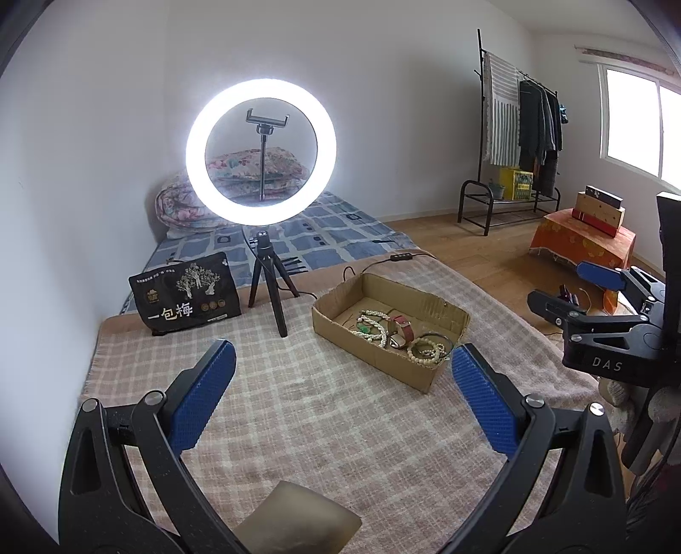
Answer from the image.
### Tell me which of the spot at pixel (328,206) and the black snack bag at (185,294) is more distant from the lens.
As for the spot at pixel (328,206) and the black snack bag at (185,294), the farther away is the spot at pixel (328,206).

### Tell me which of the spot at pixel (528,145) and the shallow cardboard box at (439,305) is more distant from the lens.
As for the spot at pixel (528,145) and the shallow cardboard box at (439,305), the farther away is the spot at pixel (528,145).

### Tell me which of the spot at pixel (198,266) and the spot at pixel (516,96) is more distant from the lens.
As for the spot at pixel (198,266) and the spot at pixel (516,96), the farther away is the spot at pixel (516,96).

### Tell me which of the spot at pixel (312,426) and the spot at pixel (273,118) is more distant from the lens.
As for the spot at pixel (312,426) and the spot at pixel (273,118), the farther away is the spot at pixel (273,118).

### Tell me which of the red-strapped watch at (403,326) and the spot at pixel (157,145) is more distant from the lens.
As for the red-strapped watch at (403,326) and the spot at pixel (157,145), the farther away is the spot at pixel (157,145).

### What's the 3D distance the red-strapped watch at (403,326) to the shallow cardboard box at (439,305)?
The Euclidean distance from the red-strapped watch at (403,326) to the shallow cardboard box at (439,305) measures 109 mm.

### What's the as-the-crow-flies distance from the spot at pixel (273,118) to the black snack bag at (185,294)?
The segment joining the spot at pixel (273,118) and the black snack bag at (185,294) has a length of 387 mm.

